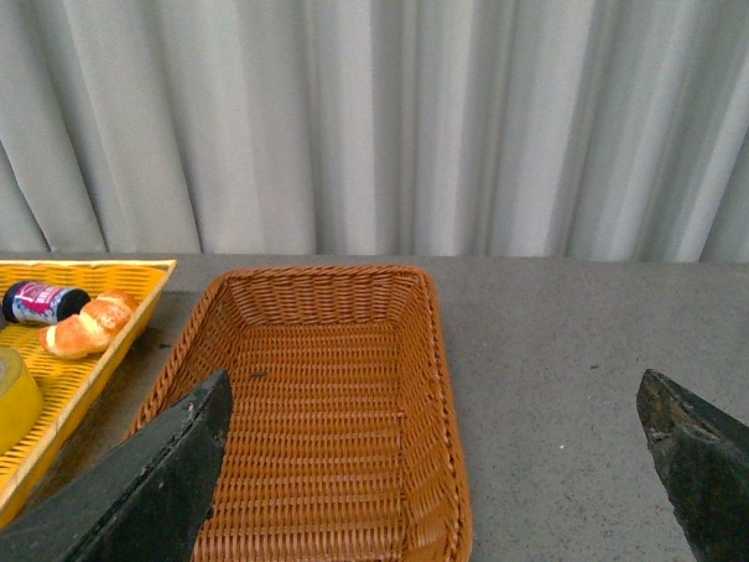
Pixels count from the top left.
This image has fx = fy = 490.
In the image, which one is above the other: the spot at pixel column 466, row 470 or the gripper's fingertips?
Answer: The gripper's fingertips
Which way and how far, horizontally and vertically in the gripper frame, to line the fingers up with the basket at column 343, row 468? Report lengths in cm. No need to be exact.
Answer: Left by 4 centimeters / down by 26 centimeters
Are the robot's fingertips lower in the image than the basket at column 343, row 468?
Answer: No
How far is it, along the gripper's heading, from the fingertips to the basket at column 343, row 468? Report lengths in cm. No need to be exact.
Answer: About 19 centimeters
